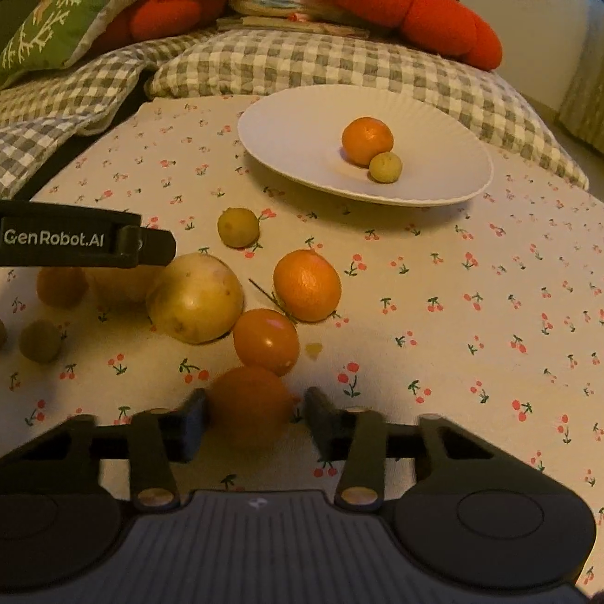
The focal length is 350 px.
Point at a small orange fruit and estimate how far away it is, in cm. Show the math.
Location: (306, 284)
Opposite edges: (287, 254), (328, 315)
Size in pixels = √((328 - 287)² + (315 - 254)²) = 73 px
Actual size ≈ 3.9 cm
Distance = focal length · actual size / size in pixels = 350 · 3.9 / 73 = 18.7 cm
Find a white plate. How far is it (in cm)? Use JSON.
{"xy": [291, 131], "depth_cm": 27.5}
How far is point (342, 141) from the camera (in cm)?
26.0
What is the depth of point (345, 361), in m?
0.177
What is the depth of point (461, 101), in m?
0.296
